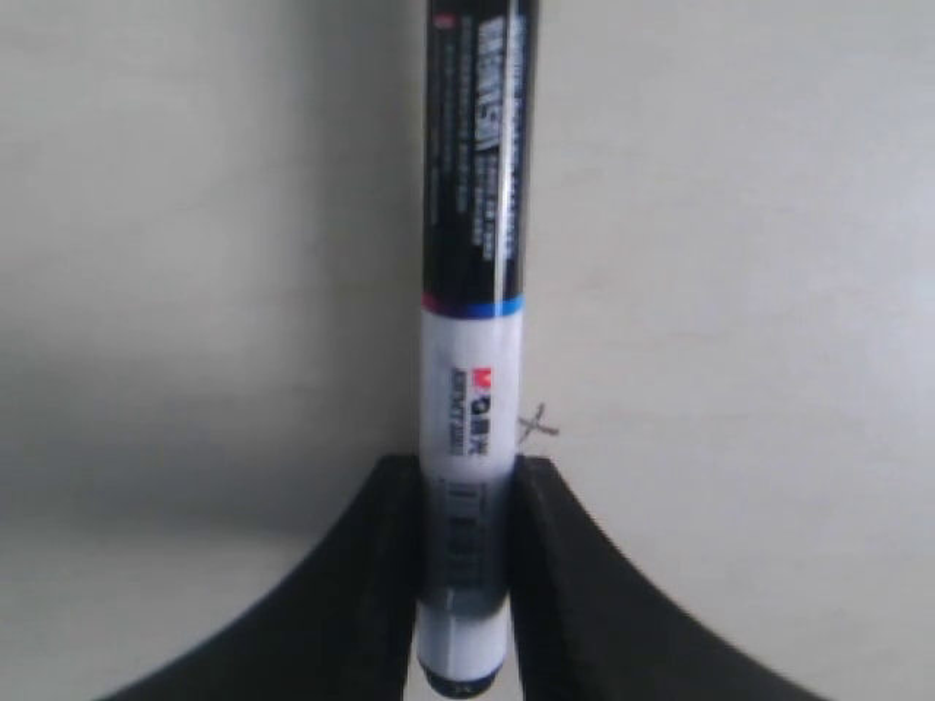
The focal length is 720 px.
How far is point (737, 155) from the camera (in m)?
0.116
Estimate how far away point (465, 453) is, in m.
0.104
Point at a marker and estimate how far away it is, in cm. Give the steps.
Position in the image: (471, 336)
Edges: (420, 347), (520, 350)
Span in the image = √((520 − 420)² + (350 − 347)²) = 100 px
Actual span ≈ 1.4 cm
Depth = focal length × actual span ÷ span in the image = 720 × 1.4 ÷ 100 = 10.1 cm
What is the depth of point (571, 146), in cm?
11.3
